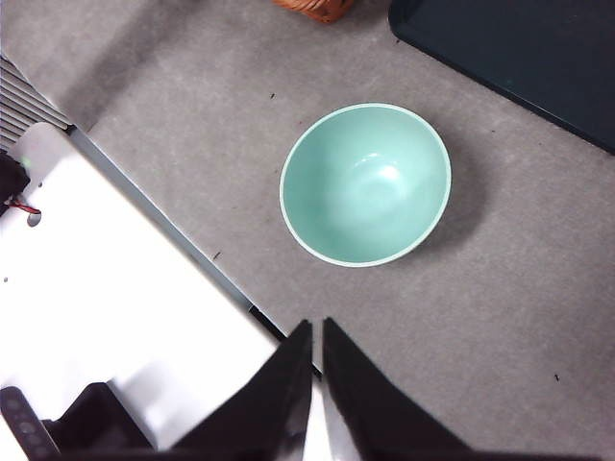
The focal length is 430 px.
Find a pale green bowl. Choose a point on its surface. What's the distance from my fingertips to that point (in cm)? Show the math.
Where the fingertips would meet: pixel (318, 333), depth ~ 12.3 cm
Pale green bowl: pixel (366, 180), depth ~ 35.2 cm
Ahead = object depth - fingertip depth = 35.2 - 12.3 = 22.9 cm
Right of the fingertips ~ 4.1 cm
Down from the fingertips ~ -7.0 cm
Distance = sqrt(ahead**2 + right**2 + down**2) = sqrt(22.9**2 + 4.1**2 + (-7.0)**2) = 24.3 cm
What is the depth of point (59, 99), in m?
0.502
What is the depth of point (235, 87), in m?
0.426
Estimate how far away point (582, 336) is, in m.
0.282
